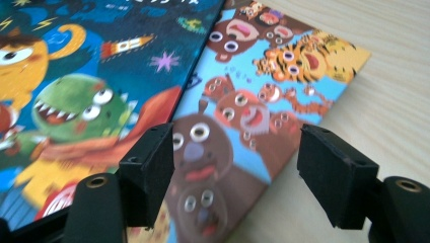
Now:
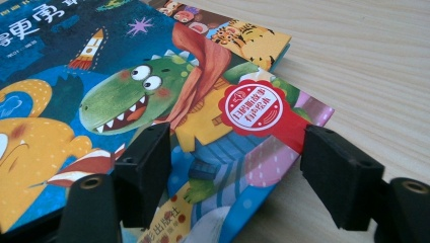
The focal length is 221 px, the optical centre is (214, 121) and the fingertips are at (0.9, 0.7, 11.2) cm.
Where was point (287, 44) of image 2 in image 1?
[367, 60]
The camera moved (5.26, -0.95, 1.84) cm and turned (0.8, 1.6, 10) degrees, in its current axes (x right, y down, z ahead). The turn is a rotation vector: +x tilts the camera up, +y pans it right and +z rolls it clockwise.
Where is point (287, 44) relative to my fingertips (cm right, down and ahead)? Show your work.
Same point in image 1: (367, 60)
Lens distortion: small
With the camera's turn undone = (367, 60) rotated by (-0.8, -1.6, -10) degrees = (345, 40)
Shift in x = 345 - 287 = 58 px
Pixels from centre = 345 - 214 = 131 px
Depth = (focal length · move right - pixels from centre · move ahead) / shift = (221 · 5.26 - 131 · 1.84) / 58 = (1162.46 - 241.04) / 58 = 921.42 / 58 = 15.9 cm
Right of the camera = (x - centre x) · depth / focal length = (287 - 214) · 15.9 / 221 = 5.3 cm
Down from the camera = (y - centre y) · depth / focal length = (44 - 121) · 15.9 / 221 = -5.5 cm
From the fingertips = (right, down, depth) - fingertips = (5.3, -5.5, 15.9) - (0.9, 0.7, 11.2) = (4.4, -6.2, 4.7) cm
Between the fingers? no
